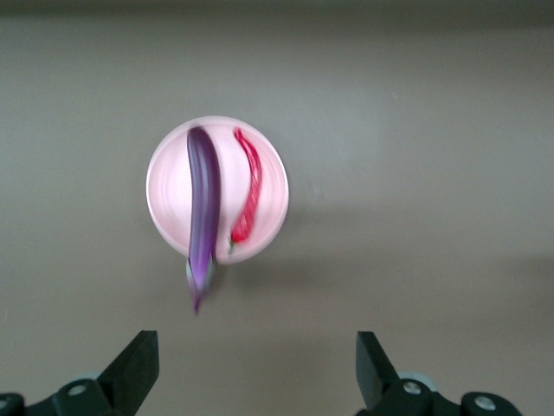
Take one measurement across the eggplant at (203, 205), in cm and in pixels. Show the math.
Physical span: about 23.0 cm
Endpoints: (203, 298), (204, 130)
Span in the image = sqrt((204 - 203)^2 + (298 - 130)^2) = 168 px
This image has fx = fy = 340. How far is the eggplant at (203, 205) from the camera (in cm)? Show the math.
Distance = focal length * physical span / span in the image = 340 * 23.0 / 168 = 46.5 cm
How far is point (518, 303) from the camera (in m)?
0.505
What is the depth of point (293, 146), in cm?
48.2
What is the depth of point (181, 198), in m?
0.486
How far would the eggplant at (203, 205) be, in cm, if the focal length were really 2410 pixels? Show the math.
Distance = focal length * physical span / span in the image = 2410 * 23.0 / 168 = 329.9 cm
